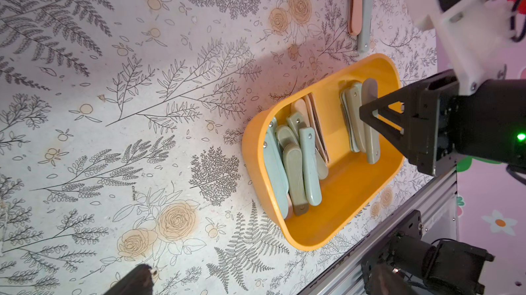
### Quick one: fingertip distance to the storage box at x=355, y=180? Give it in mm. No need to be exact.
268 mm.

